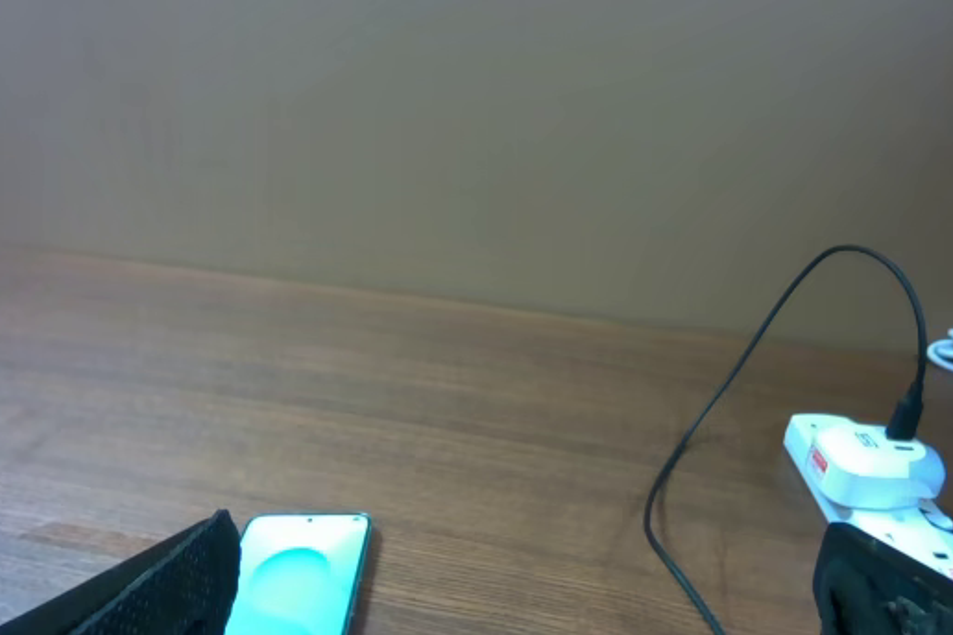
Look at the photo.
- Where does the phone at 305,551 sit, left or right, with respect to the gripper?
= left
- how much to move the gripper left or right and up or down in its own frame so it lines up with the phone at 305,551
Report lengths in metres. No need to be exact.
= 0.12 left and 0.16 down
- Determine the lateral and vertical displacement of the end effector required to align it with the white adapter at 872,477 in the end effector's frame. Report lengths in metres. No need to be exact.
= 0.19 right and 0.14 down
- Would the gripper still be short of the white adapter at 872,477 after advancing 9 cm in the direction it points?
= yes
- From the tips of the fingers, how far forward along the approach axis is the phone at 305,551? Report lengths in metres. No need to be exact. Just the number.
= 0.16
